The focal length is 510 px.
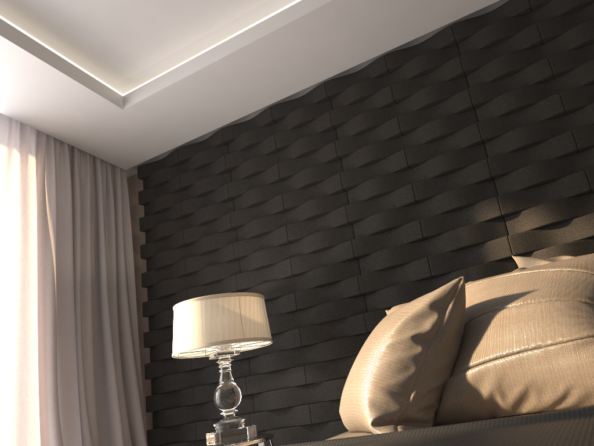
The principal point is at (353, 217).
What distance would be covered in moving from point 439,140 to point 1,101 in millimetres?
2371

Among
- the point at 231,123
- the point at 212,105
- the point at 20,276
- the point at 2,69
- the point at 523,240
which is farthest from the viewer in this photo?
the point at 231,123

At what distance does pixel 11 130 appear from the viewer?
9.55 feet

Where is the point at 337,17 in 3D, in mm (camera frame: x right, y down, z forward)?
(-78, -1005, 2565)

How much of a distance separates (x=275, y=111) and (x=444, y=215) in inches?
51.4

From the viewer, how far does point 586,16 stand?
2.46m

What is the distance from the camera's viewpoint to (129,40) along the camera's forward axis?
2737mm

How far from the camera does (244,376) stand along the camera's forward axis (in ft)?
9.68

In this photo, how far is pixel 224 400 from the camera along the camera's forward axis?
2295 millimetres

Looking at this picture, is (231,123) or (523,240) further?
(231,123)

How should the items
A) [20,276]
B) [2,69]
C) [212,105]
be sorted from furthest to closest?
1. [212,105]
2. [20,276]
3. [2,69]

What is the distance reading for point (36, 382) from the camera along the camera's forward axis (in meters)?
2.60

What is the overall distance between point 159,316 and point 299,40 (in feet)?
6.38

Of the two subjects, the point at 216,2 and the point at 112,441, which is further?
the point at 112,441

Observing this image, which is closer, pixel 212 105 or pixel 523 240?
pixel 523 240

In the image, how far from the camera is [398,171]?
275 centimetres

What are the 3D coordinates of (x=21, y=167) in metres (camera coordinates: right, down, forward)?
(-1.91, -0.29, 2.94)

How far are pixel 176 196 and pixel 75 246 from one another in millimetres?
694

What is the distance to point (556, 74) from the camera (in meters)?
2.44

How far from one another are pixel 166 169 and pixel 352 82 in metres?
1.49

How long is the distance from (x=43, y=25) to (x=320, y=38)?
4.53 feet

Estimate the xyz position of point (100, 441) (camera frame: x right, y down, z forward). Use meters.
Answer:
(-1.45, 1.28, 2.92)

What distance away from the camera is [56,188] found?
312cm
